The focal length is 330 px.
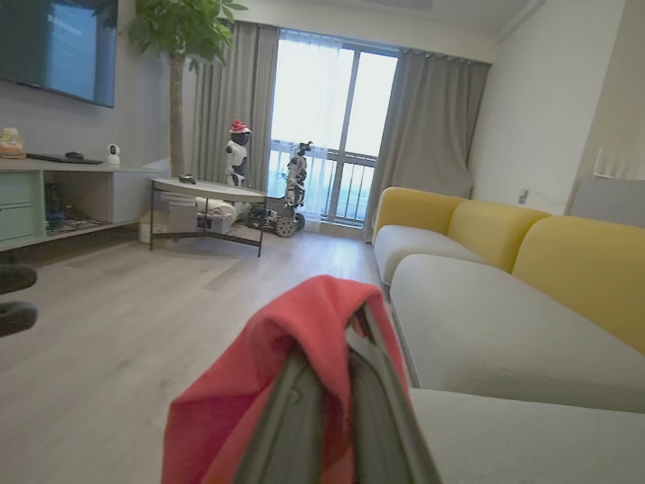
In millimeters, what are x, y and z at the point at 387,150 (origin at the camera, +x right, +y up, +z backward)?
(726, 1022, -3706)

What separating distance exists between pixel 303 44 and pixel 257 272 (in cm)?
292.2

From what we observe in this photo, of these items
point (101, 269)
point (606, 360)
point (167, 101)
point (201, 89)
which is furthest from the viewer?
point (201, 89)

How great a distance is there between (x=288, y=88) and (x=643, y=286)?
12.237 feet

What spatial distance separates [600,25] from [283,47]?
118.65 inches

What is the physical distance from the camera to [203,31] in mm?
3021

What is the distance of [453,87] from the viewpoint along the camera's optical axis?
3.414 meters

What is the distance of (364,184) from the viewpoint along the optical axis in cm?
399.0

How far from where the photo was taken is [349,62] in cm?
381.6

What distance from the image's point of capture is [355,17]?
351.1 centimetres

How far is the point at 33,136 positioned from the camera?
1.876 metres

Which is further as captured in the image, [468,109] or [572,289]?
[468,109]

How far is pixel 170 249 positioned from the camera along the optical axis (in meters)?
2.384

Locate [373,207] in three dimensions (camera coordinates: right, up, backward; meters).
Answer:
(0.586, 0.390, -3.778)

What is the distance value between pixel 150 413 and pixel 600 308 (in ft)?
4.599

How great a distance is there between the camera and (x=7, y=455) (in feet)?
2.317

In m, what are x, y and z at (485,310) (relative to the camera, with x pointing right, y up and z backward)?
(0.477, -0.202, -0.959)

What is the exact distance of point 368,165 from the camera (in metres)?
3.940

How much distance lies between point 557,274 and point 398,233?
1.110 meters

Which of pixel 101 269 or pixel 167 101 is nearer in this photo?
pixel 101 269

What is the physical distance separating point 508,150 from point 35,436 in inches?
122.17

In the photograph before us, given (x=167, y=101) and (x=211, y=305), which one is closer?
(x=211, y=305)

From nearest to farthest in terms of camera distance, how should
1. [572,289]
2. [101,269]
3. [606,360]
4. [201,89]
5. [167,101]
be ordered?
[606,360] → [572,289] → [101,269] → [167,101] → [201,89]
